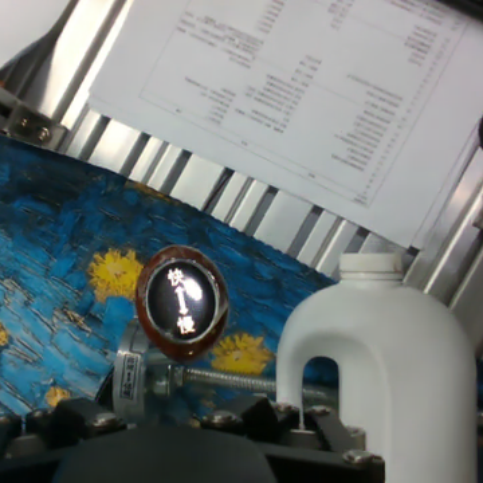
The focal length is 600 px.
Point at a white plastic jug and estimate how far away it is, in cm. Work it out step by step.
Location: (368, 324)
Endpoints: (277, 368), (475, 368)
Span in the image = 475 − 277 = 198 px
Physical span ≈ 12.1 cm
Distance from the camera = focal length × physical span ÷ span in the image = 600 × 12.1 ÷ 198 = 36.7 cm
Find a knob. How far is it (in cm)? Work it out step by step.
Location: (180, 295)
Endpoints: (146, 266), (217, 337)
Span in the image = √((217 − 146)² + (337 − 266)²) = 100 px
Physical span ≈ 4.3 cm
Distance from the camera = focal length × physical span ÷ span in the image = 600 × 4.3 ÷ 100 = 25.8 cm
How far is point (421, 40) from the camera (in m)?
0.485
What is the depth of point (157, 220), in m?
0.513
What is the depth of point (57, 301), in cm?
52.3
